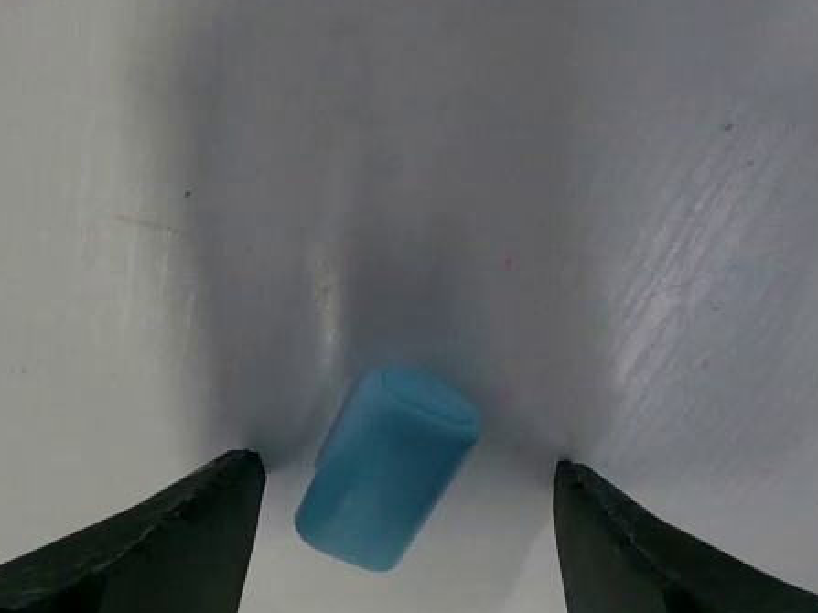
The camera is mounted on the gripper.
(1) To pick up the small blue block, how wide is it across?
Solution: Best guess: 2.4 centimetres.
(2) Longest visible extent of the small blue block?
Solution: Roughly 4.0 centimetres at its longest.
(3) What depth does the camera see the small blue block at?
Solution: Around 12.8 centimetres.
